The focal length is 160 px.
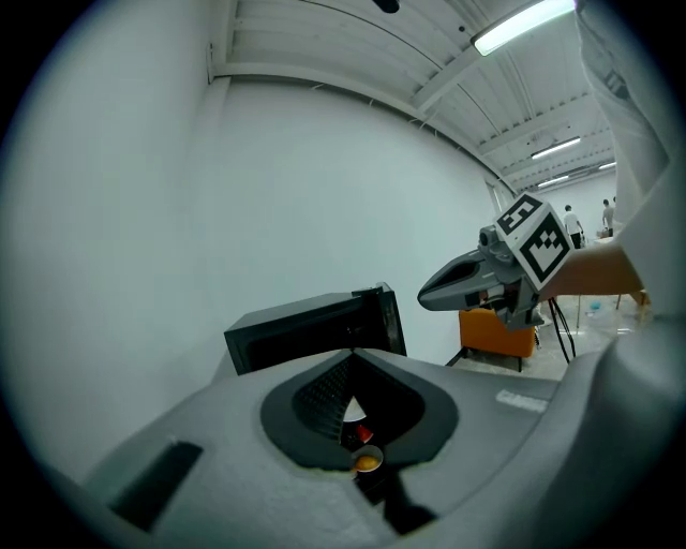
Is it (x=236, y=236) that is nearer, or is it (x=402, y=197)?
(x=236, y=236)

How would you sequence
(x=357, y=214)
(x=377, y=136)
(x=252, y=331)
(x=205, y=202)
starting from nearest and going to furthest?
(x=252, y=331) → (x=205, y=202) → (x=357, y=214) → (x=377, y=136)

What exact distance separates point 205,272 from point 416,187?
62.78 inches

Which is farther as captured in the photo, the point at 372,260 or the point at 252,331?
the point at 372,260

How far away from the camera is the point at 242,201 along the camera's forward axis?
26.25 inches

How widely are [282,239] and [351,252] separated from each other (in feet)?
1.22

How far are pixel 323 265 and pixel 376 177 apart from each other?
0.78 meters

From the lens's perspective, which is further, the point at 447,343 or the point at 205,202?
the point at 447,343

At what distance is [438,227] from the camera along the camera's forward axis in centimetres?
133.2

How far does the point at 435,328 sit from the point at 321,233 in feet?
3.78

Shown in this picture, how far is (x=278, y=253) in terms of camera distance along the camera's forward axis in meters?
0.72

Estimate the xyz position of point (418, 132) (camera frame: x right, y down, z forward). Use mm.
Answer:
(877, -1700, 1487)

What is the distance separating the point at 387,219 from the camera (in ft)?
3.46

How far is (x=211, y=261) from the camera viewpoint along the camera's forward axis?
0.58 metres

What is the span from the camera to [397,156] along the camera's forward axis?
47.70 inches

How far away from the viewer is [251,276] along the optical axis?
0.66 meters

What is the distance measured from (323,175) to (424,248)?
0.92 metres

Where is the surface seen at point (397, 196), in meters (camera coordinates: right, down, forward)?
(0.387, -0.578, 1.126)

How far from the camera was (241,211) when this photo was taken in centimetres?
66.1

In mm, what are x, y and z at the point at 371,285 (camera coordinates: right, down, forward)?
(150, 74, 937)

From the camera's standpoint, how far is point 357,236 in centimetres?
93.2

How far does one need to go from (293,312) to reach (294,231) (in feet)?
1.66

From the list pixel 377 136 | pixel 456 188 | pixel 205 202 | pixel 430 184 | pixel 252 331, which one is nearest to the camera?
pixel 252 331
